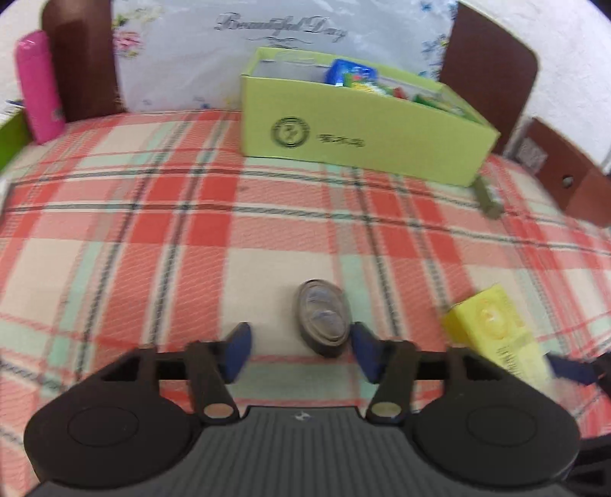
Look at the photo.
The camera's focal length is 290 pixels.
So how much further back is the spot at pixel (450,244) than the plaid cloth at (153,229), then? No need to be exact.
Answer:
About 4 cm.
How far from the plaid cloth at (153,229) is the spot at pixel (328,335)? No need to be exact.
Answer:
About 16 cm.
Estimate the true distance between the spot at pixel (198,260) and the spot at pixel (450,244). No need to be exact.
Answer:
About 22 cm.
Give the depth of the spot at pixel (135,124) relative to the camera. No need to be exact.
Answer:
About 31 cm.
